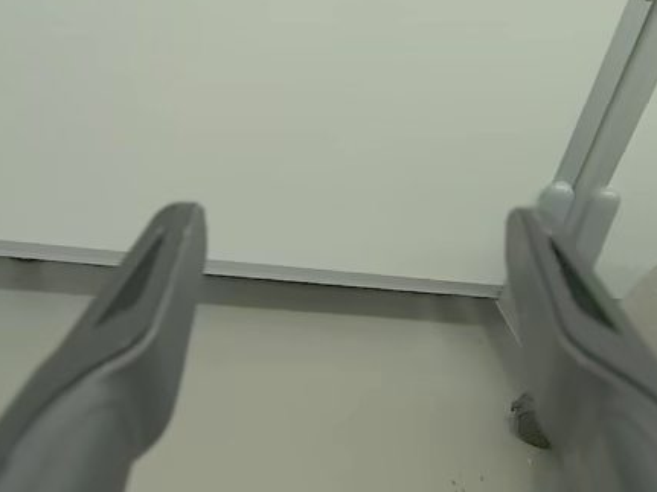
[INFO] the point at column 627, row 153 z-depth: 868 mm
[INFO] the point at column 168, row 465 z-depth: 718 mm
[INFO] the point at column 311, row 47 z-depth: 733 mm
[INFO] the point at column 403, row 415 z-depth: 840 mm
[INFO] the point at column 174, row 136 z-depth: 763 mm
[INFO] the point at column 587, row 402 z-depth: 80 mm
